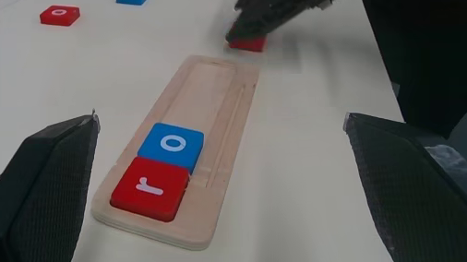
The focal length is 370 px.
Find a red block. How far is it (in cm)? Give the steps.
Location: (149, 189)
Edges: (121, 179), (181, 197)
Apparent size = √((181 − 121)² + (197 − 179)²) = 63 px
Actual size ≈ 3.2 cm
Distance from the camera = focal length × actual size / apparent size = 370 × 3.2 / 63 = 18.8 cm
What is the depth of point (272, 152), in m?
0.228
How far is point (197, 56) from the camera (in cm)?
32.7
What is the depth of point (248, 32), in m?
0.324
